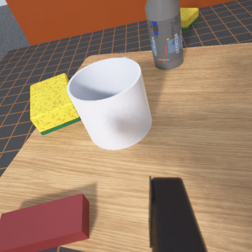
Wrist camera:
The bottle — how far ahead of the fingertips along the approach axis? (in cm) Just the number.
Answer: 29.6
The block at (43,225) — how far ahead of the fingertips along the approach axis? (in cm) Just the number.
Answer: 9.6
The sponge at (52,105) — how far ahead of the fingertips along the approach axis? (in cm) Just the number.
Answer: 24.0
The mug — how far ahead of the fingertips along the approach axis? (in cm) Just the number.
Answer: 16.0
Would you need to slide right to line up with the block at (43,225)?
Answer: No
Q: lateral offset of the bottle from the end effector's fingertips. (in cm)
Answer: right by 7.4
